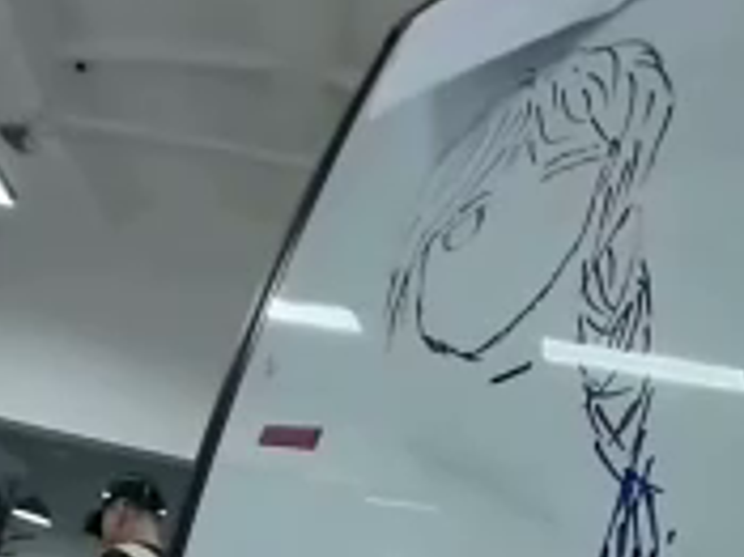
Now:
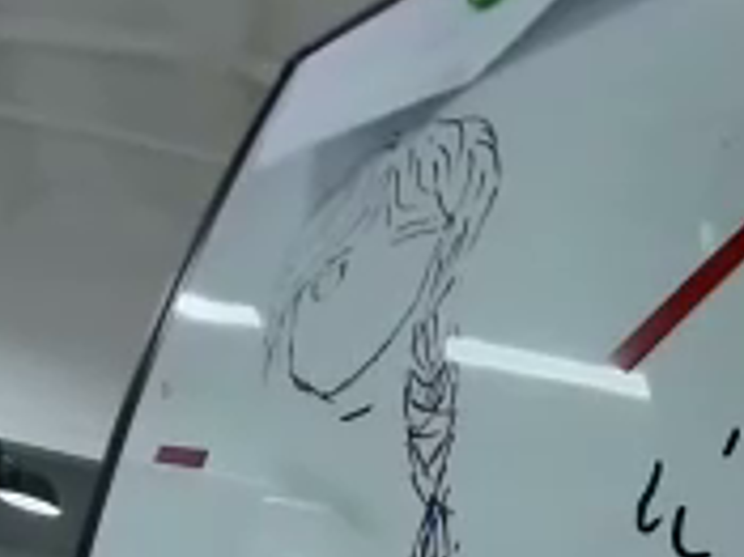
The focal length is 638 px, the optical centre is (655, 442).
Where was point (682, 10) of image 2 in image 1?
out of view
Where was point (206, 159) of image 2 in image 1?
[299, 166]
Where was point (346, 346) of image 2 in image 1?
[492, 297]
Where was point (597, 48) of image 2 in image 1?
out of view
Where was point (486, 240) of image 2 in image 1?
[665, 163]
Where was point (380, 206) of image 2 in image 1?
[520, 144]
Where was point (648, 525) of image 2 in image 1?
out of view
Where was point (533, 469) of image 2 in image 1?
out of view
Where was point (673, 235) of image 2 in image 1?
out of view
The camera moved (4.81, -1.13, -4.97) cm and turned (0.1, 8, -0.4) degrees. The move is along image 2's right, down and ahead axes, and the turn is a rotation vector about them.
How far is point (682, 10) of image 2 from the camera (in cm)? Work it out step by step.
In image 1: out of view, so can't triangulate
Estimated depth ~ 28.8 cm
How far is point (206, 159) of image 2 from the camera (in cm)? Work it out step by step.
In image 1: (299, 166)
Lens distortion: too large to triangulate
Estimated depth ~ 291.8 cm
